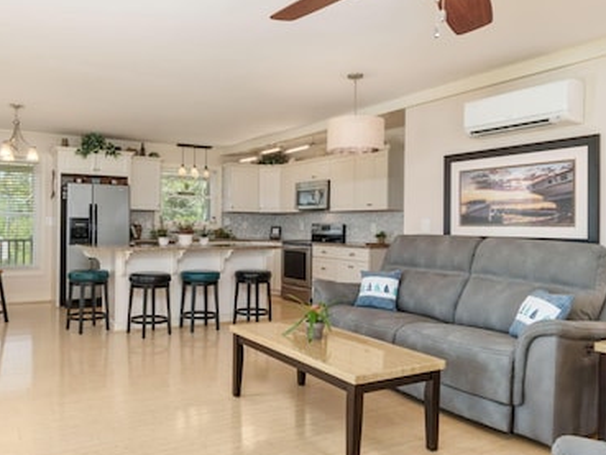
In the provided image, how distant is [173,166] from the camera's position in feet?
26.9

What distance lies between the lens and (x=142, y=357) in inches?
173

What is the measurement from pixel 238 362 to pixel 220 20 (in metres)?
2.27

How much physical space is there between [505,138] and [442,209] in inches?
33.0

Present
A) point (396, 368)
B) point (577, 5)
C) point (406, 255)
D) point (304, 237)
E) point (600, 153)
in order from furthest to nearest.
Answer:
point (304, 237), point (406, 255), point (600, 153), point (577, 5), point (396, 368)

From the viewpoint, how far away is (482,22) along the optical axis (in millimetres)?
2609

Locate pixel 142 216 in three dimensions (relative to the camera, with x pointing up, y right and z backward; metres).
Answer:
(0.18, -2.56, -7.90)

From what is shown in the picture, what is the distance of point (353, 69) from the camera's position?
4367mm

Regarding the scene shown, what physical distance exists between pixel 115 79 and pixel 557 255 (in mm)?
3831

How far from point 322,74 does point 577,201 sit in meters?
2.21

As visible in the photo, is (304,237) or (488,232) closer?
(488,232)

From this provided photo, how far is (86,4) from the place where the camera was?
2.92 meters

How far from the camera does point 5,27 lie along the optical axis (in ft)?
10.6

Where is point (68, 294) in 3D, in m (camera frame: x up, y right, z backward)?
(-0.84, -2.94, -6.12)

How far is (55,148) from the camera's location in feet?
22.6

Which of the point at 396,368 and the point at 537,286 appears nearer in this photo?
the point at 396,368

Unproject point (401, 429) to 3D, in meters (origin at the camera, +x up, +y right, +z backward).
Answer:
(-1.20, 0.57, -3.14)

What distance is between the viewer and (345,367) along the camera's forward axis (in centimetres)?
268

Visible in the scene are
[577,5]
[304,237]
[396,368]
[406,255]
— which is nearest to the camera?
[396,368]

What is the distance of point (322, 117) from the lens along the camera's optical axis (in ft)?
20.5

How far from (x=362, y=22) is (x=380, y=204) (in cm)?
375

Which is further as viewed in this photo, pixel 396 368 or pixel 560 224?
pixel 560 224

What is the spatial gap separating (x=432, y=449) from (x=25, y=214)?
6.41 m
